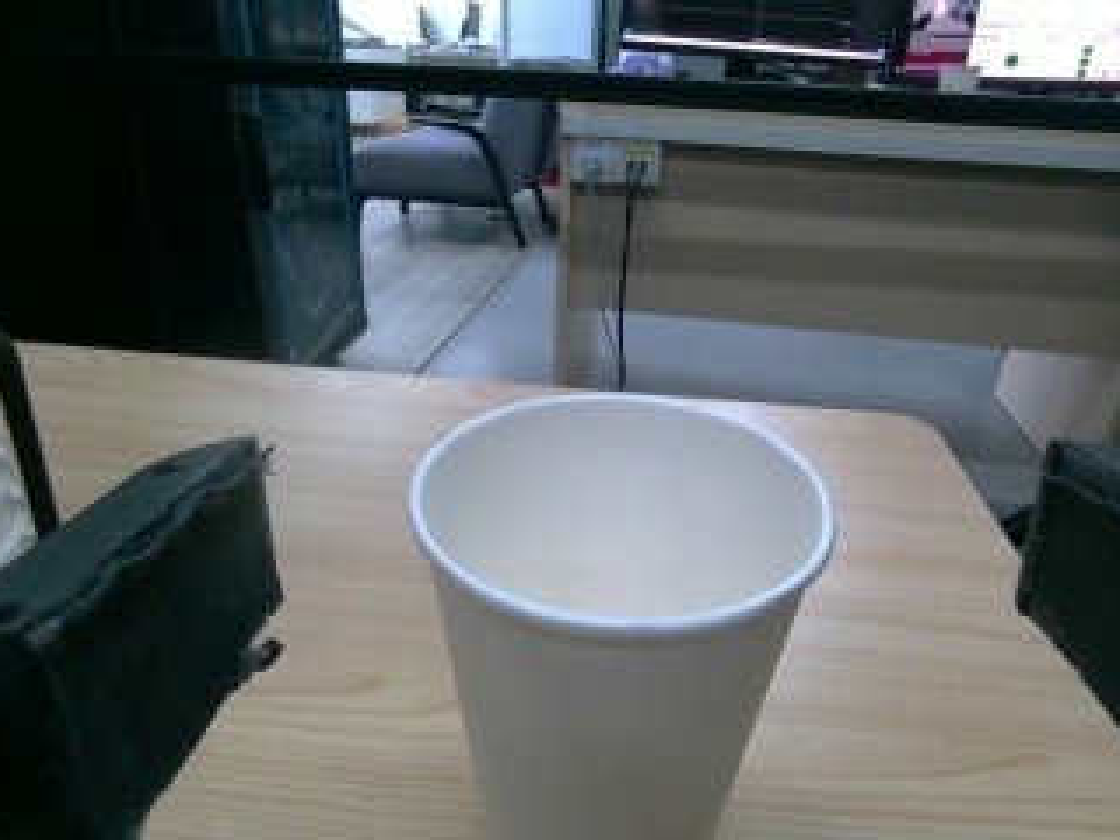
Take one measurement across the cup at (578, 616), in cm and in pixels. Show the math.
True span ≈ 6.7 cm
Endpoints: (442, 616), (792, 616)
Span in the image = 792 - 442 = 350 px
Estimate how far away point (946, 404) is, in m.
2.138
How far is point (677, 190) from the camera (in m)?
1.510
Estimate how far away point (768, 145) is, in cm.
143.4
